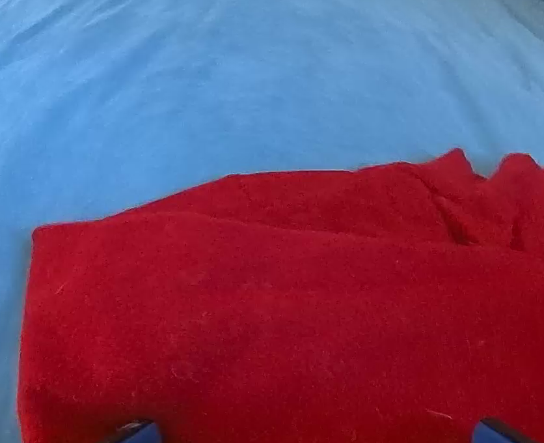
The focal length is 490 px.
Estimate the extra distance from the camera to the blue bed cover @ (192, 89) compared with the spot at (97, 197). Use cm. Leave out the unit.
9.2
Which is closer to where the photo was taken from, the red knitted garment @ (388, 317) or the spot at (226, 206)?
red knitted garment @ (388, 317)
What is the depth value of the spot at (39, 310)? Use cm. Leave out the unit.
15.6
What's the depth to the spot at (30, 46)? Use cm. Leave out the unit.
37.6
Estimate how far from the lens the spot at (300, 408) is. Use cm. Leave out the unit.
13.9
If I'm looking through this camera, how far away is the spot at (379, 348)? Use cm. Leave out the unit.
15.1
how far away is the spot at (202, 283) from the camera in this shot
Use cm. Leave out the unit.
16.7
